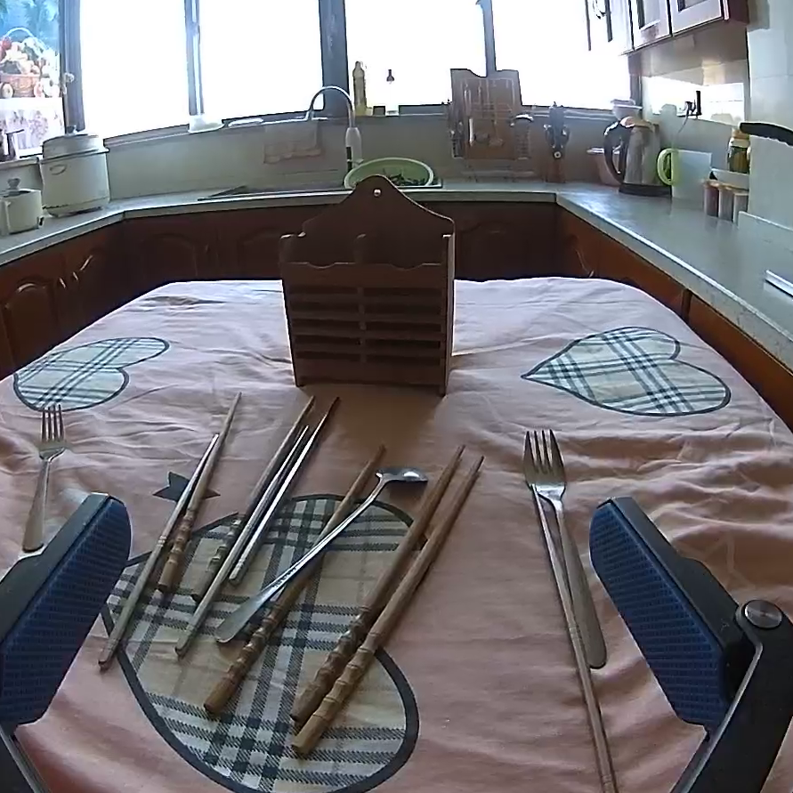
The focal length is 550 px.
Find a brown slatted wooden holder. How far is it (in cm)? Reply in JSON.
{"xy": [368, 311], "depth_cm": 44.6}
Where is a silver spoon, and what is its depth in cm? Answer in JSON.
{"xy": [289, 575], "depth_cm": 25.9}
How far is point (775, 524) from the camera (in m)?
0.238
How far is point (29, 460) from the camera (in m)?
0.367
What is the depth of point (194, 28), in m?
1.995
